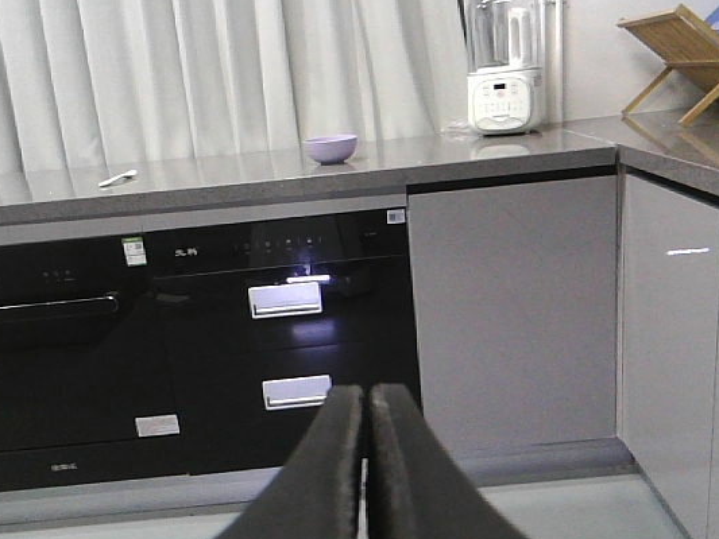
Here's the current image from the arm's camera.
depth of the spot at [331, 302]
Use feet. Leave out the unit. 4.9
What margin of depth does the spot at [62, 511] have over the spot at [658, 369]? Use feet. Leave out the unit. 1.2
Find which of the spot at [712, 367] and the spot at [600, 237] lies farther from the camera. spot at [600, 237]
